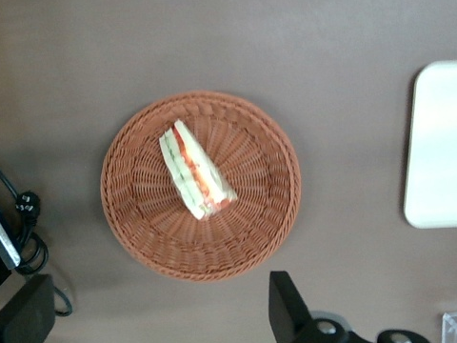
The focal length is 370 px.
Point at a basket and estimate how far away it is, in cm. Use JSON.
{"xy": [218, 248], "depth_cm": 60.1}
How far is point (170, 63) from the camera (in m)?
0.554
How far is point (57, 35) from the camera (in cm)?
54.2
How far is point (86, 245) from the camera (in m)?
0.617
